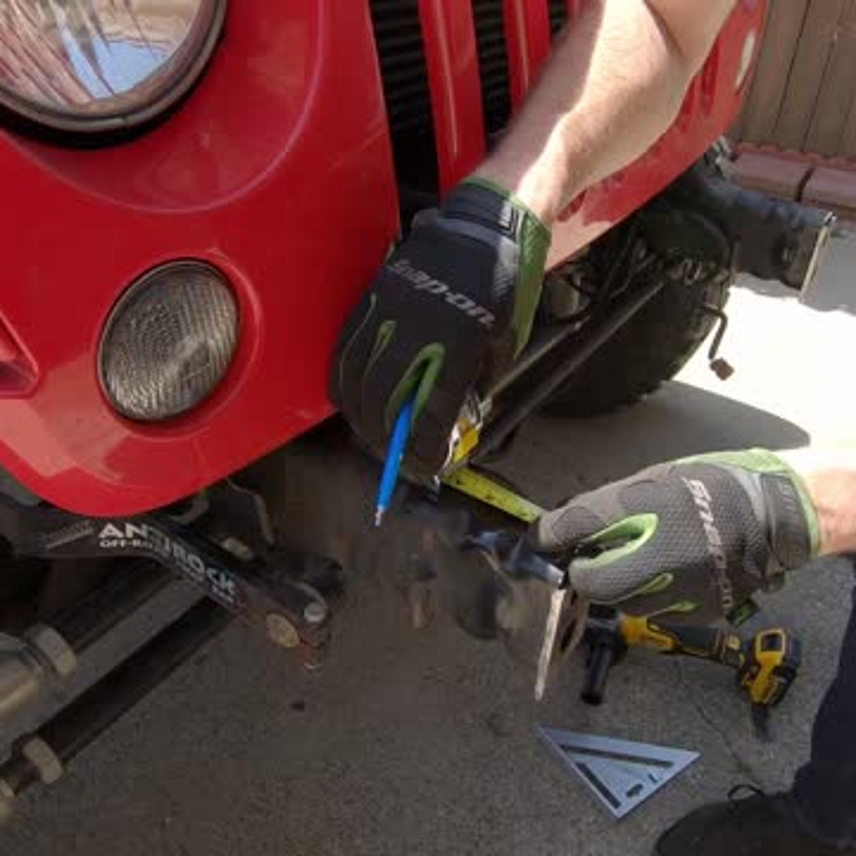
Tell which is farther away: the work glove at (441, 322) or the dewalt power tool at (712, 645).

the dewalt power tool

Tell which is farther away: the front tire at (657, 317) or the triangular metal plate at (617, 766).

the front tire

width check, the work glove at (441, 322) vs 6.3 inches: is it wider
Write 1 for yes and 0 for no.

0

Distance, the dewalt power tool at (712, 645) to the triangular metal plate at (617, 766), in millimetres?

roughly 191 millimetres

